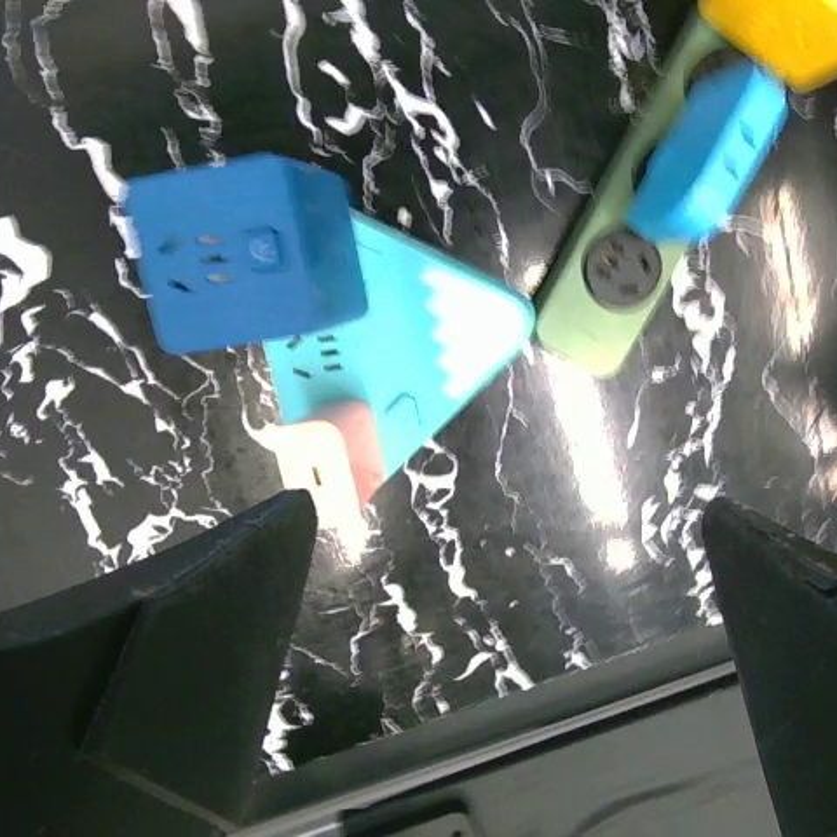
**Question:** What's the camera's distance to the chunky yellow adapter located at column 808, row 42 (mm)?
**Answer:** 261 mm

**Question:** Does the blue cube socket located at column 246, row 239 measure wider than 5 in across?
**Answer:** no

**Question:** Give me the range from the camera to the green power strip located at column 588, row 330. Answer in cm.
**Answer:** 30.9 cm

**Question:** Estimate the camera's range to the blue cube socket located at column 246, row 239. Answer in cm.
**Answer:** 22.2 cm

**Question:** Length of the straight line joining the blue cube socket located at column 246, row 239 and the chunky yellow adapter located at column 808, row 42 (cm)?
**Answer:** 22.3 cm

